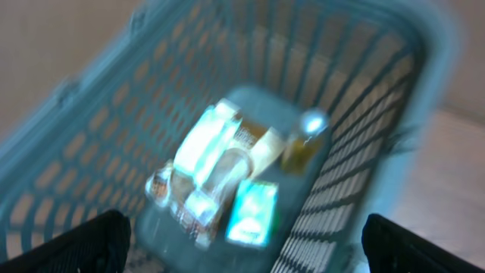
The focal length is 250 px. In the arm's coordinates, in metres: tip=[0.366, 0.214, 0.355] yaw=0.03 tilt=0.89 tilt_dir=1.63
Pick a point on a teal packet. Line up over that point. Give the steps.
Teal packet: at (248, 232)
Where the gripper would land: (249, 241)
Error right in the picture: about -0.002 m
Error up in the picture: about 0.010 m
Picture right, in the arm's axes = (cos(yaw), sin(yaw)) = (cos(0.03), sin(0.03)) = (1.000, 0.030)
Picture up, in the arm's axes = (-sin(yaw), cos(yaw)) = (-0.030, 1.000)
Move = error right * picture right + error up * picture up = -0.002 * (1.000, 0.030) + 0.010 * (-0.030, 1.000) = (-0.002, 0.010) m
Target = tip + move = (0.366, 0.214) + (-0.002, 0.010) = (0.364, 0.224) m
Distance to move = sqrt((-0.002)^2 + 0.010^2) = 0.010 m
Lined up to begin with (within 0.02 m)? 0.010 < 0.02, so yes
